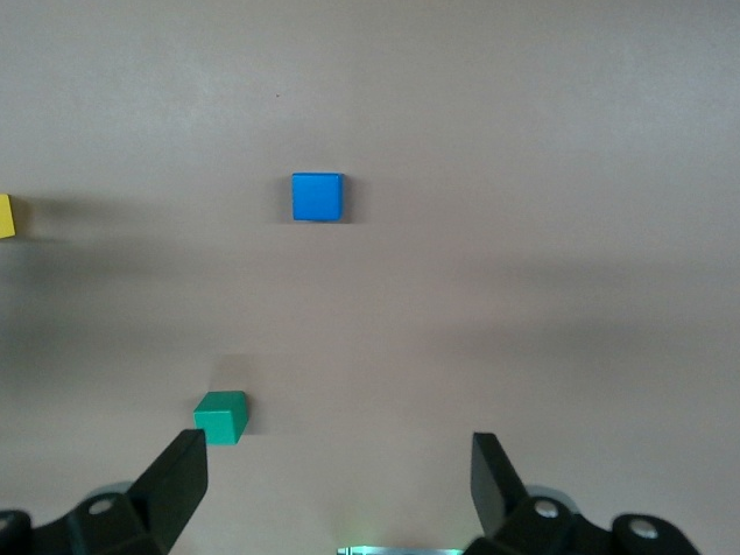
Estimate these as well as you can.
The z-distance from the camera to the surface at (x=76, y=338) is 0.585 meters.
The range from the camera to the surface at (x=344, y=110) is 0.504 meters.
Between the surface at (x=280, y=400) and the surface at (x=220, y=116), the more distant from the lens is the surface at (x=280, y=400).
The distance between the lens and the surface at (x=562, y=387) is 0.583 meters.
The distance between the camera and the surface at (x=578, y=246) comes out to 0.536 meters.
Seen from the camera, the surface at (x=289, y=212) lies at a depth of 0.535 meters.
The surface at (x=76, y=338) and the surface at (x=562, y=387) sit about 0.636 meters from each other.
